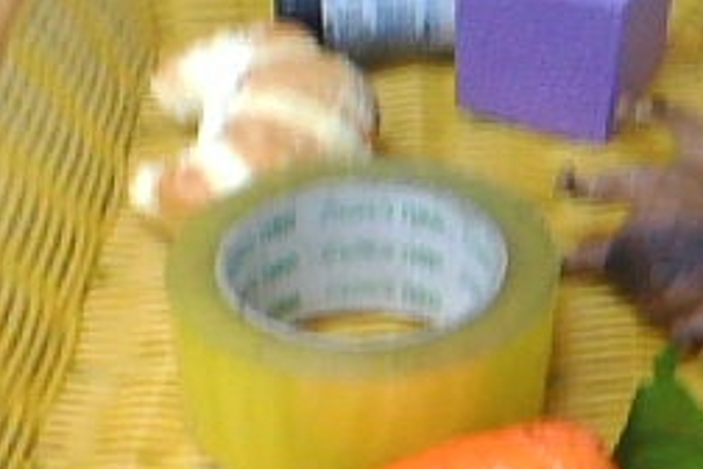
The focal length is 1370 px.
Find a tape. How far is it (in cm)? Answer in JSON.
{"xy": [358, 305], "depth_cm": 43.7}
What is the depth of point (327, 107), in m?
0.453
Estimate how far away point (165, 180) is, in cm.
44.7
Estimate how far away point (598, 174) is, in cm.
44.7
